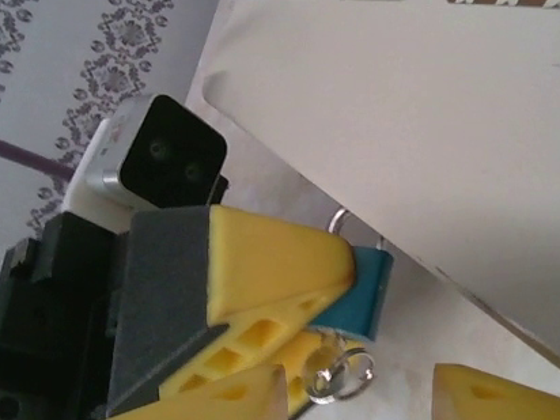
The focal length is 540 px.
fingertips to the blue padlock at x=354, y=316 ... 5cm
